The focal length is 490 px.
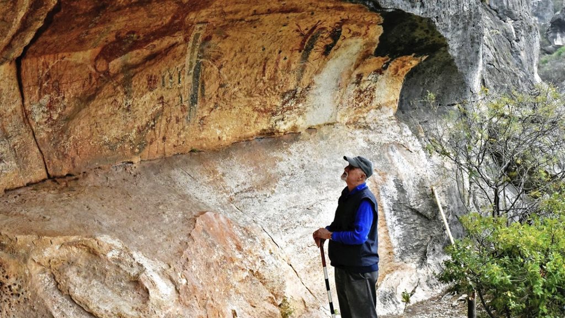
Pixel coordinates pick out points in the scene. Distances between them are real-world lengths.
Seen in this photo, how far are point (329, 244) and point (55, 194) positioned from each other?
2255 mm

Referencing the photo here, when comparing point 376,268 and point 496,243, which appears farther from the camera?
point 496,243

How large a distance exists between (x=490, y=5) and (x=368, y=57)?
21.7 ft

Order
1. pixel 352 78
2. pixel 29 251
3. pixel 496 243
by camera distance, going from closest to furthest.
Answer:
pixel 29 251 → pixel 496 243 → pixel 352 78

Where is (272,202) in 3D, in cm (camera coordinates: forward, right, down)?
(521, -11, 46)

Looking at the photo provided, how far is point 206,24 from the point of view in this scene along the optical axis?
4.33 metres

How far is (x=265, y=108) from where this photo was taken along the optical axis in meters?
5.58

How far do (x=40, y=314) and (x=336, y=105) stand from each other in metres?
4.27

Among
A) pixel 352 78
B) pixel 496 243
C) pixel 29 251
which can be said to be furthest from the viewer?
pixel 352 78

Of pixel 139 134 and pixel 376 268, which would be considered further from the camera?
pixel 139 134

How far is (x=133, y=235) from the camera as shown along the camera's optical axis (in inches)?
151

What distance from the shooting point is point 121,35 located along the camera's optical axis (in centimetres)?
399

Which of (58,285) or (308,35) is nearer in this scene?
(58,285)

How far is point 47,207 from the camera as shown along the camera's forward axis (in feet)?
12.3

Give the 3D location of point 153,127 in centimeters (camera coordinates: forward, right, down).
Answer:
(471, -125, -31)

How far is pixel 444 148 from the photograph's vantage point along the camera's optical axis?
6672mm

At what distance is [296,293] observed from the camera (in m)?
4.68

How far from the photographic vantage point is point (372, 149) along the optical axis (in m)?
6.50

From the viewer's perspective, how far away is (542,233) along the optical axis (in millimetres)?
4168

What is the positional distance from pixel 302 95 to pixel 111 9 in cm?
276

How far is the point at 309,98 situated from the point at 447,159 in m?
2.28

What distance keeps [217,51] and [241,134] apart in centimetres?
111

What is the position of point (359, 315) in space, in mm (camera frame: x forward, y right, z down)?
(3408, 540, 1098)
